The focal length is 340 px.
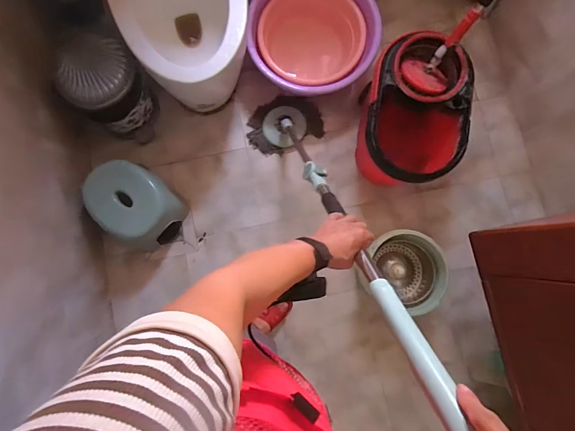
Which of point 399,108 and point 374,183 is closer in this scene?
point 399,108

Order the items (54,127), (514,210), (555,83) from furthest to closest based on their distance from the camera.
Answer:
(514,210) → (555,83) → (54,127)

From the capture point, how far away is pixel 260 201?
1251 millimetres

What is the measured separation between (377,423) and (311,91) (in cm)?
112.9

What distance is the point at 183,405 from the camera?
143 mm

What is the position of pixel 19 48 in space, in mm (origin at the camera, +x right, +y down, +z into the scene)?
(-779, -485, 898)

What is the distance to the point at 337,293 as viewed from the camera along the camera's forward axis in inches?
48.99

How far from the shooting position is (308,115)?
4.119ft

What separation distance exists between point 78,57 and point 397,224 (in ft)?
3.83

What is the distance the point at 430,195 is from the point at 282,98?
637 mm

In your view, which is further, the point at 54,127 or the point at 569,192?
the point at 569,192

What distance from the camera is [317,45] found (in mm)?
1220

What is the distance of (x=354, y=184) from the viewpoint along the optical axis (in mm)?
1284

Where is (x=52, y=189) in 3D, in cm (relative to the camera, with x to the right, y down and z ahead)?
(-63.0, -7.0, 83.8)

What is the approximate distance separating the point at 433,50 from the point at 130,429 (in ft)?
4.01

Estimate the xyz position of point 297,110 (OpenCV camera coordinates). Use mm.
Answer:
(31, -383, 1241)

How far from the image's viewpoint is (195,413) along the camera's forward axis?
14.6cm

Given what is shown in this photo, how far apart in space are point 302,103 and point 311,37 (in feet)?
0.73

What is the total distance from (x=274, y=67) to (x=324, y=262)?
2.873ft

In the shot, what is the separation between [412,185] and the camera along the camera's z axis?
1.29 metres

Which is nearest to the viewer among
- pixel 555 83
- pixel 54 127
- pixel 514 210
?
pixel 54 127

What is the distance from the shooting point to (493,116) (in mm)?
1326

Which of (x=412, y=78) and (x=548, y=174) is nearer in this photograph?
(x=412, y=78)
